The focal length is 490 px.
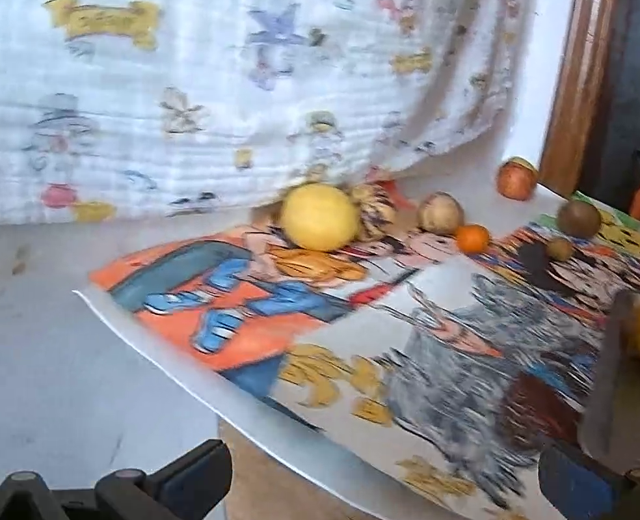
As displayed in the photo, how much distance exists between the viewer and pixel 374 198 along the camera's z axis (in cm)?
41.2

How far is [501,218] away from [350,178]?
248 mm

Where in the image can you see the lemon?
[318, 216]

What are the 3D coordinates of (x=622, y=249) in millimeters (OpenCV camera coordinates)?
(393, -25, 547)

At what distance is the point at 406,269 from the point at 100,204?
0.778ft

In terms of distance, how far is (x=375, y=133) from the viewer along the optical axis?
0.441m

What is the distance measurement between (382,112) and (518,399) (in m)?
0.300

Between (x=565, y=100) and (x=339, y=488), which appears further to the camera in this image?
(x=565, y=100)

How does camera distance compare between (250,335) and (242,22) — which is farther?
(242,22)

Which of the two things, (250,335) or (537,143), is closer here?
(250,335)

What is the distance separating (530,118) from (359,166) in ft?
1.611

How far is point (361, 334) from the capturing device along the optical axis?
0.890 ft

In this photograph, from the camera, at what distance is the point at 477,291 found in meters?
0.337

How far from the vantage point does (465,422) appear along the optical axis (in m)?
0.201

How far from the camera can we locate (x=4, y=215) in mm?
232

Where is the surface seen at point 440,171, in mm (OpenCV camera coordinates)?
(161, -123, 637)

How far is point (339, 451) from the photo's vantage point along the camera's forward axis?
183 mm

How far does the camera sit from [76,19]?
0.707ft
